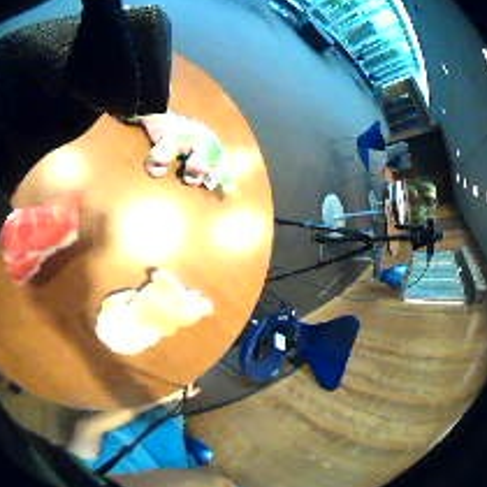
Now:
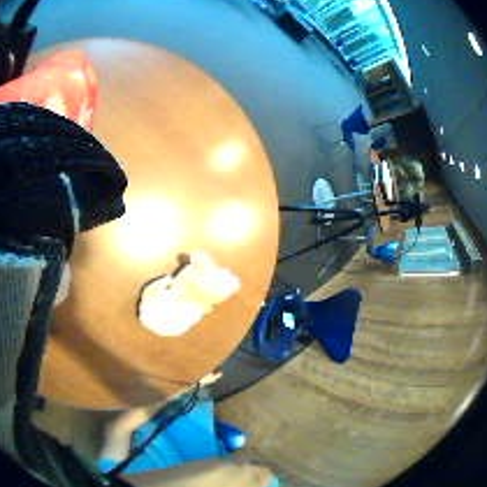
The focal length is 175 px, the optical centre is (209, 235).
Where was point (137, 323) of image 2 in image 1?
[95, 334]
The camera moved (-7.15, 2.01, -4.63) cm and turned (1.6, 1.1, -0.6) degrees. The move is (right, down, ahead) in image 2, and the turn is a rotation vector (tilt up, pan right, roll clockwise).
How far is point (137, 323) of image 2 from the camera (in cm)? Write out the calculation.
Match in image 1: (95, 334)
Lens distortion: too large to triangulate
Estimated depth ≈ 28.5 cm
